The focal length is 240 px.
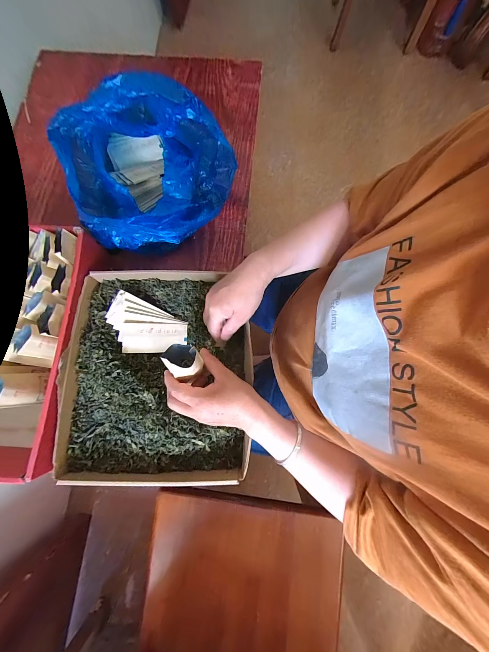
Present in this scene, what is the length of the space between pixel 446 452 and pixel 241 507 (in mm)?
486

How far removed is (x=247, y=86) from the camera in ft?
1.94

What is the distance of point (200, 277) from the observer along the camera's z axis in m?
0.42

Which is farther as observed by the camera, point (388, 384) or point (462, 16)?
point (462, 16)

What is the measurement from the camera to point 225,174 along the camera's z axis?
493 mm

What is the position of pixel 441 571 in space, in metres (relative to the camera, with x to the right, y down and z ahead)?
(0.151, 0.188, 0.181)

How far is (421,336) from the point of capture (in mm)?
195

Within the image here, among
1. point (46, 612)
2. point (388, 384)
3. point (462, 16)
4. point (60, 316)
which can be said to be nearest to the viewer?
point (388, 384)

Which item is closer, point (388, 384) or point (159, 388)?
point (388, 384)

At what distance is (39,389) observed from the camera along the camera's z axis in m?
0.39

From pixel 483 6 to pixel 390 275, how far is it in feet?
7.01

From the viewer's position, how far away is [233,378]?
341 mm

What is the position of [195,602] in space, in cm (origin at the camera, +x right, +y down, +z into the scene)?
(-10.4, 58.7, 50.2)

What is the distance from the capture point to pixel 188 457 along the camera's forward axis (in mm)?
368

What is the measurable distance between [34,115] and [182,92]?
464 millimetres

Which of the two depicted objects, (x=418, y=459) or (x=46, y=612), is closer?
(x=418, y=459)

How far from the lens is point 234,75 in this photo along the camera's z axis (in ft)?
1.95

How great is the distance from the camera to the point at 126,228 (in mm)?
387

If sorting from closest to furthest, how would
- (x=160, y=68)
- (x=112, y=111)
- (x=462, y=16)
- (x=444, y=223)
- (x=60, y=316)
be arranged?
(x=444, y=223)
(x=60, y=316)
(x=112, y=111)
(x=160, y=68)
(x=462, y=16)

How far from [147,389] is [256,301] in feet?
0.74

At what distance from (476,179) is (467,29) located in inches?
83.79

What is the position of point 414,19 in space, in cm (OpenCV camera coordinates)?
(92.0, -165.6, 128.0)
